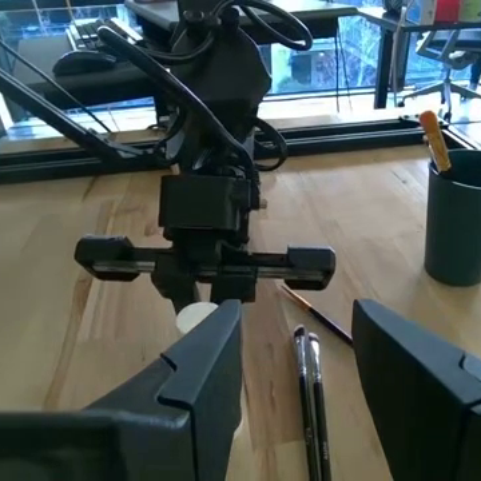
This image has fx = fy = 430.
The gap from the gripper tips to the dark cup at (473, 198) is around 11.0 in.
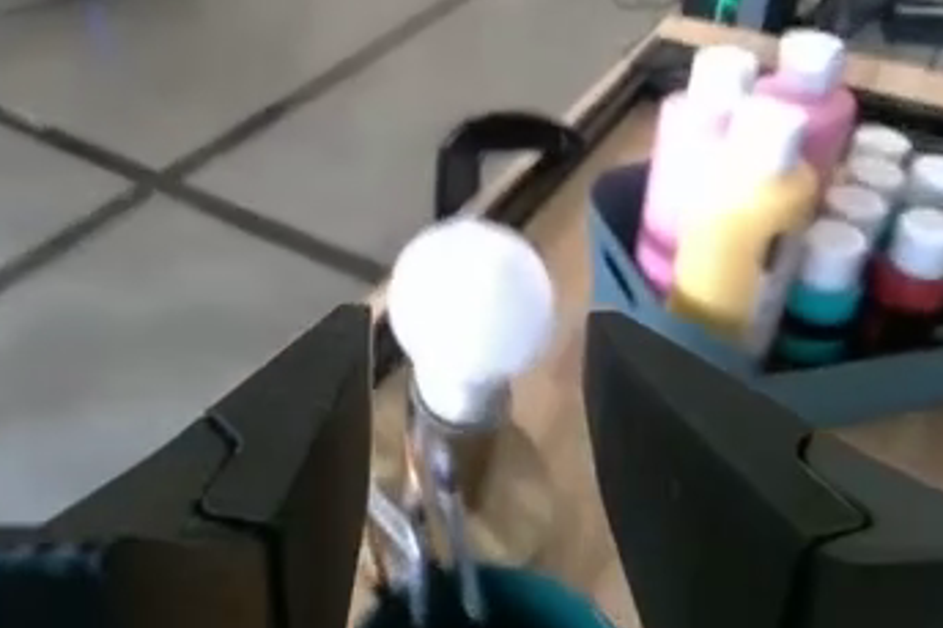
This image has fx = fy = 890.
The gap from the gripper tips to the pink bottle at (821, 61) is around 14.3 in.
